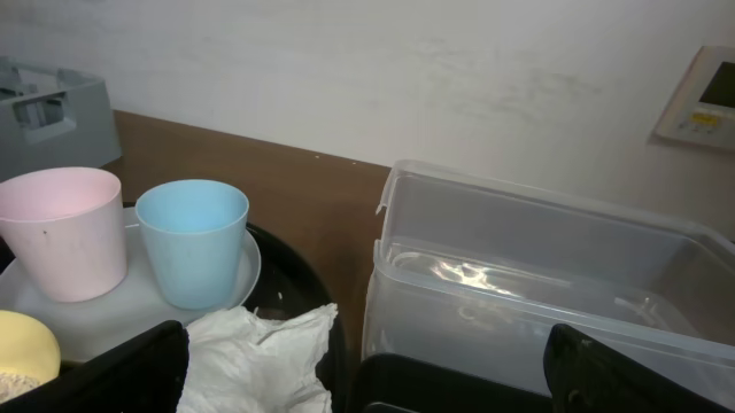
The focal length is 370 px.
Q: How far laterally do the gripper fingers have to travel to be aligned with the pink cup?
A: 19.4 cm to the left.
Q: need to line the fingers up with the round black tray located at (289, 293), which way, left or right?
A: Left.
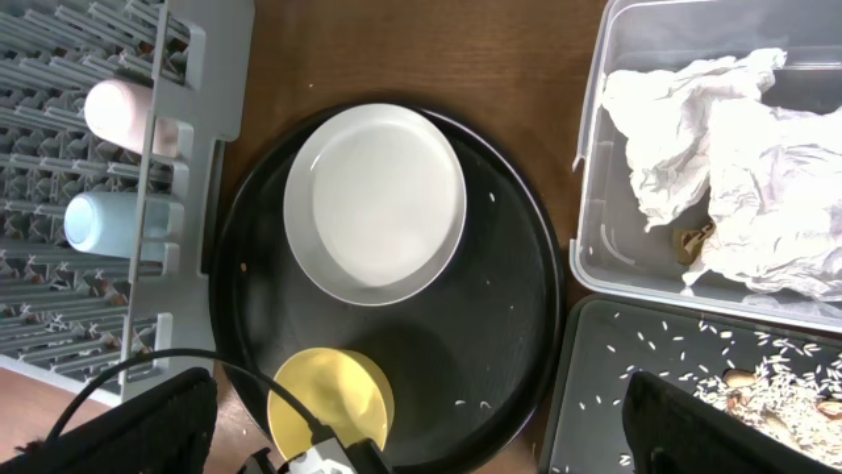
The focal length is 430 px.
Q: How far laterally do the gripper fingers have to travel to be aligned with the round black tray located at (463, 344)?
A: 4.0 cm to the right.
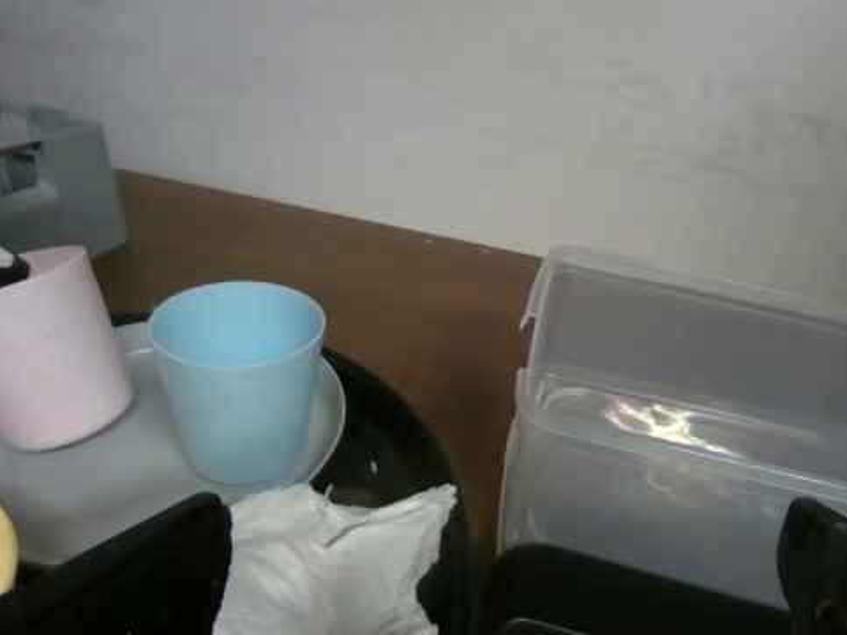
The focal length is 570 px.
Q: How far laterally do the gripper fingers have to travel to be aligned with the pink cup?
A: 20.1 cm to the left.
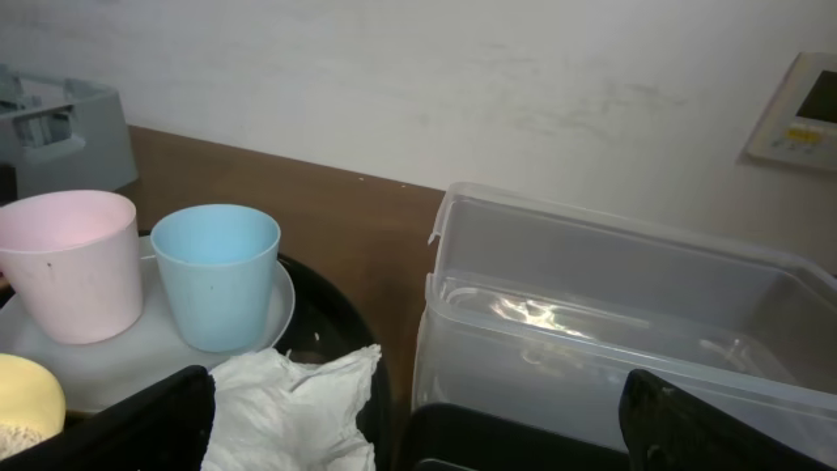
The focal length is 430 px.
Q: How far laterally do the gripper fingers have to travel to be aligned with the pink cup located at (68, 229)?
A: 23.4 cm to the left.
